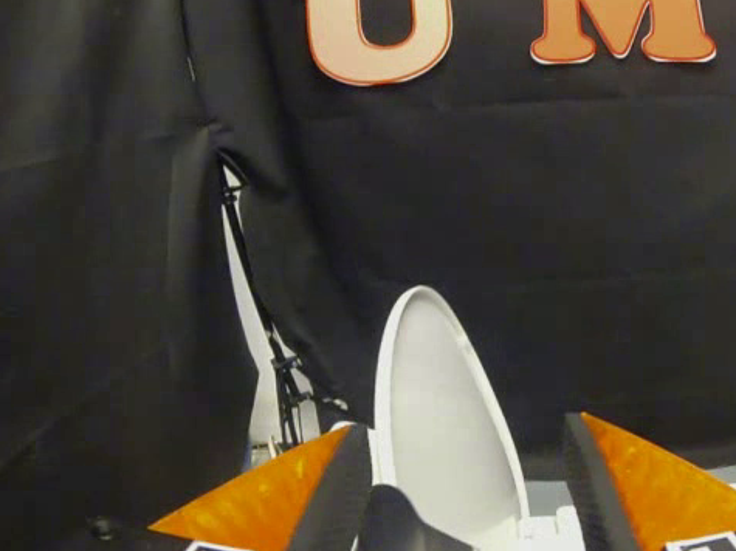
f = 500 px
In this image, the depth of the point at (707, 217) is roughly 0.88 meters.
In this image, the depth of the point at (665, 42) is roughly 0.74 meters.
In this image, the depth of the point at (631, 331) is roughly 1.06 meters.
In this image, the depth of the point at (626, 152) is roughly 0.87 meters.
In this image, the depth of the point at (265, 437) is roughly 1.49 meters.
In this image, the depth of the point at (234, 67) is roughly 0.95 meters.
